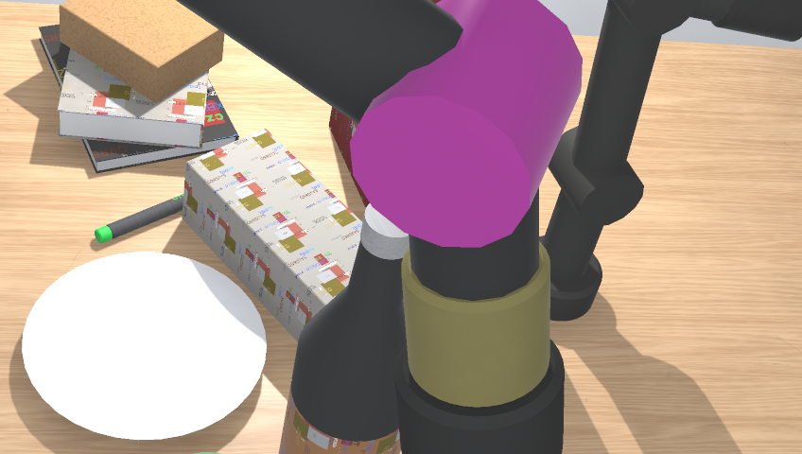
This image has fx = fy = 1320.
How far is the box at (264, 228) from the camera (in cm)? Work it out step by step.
True size ~ 9.9 cm
Opposite edges: (227, 266), (315, 178)
Size in pixels = sqrt((315 - 227)**2 + (266 - 178)**2) = 124 px
Distance = focal length * true size / size in pixels = 1320 * 9.9 / 124 = 105.4 cm
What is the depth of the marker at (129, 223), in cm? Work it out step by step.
True size ~ 7.9 cm
Opposite edges: (95, 237), (183, 201)
Size in pixels = sqrt((183 - 95)**2 + (237 - 201)**2) = 95 px
Distance = focal length * true size / size in pixels = 1320 * 7.9 / 95 = 109.8 cm
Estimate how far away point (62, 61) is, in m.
1.18
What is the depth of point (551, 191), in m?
1.19
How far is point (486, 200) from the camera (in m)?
0.48
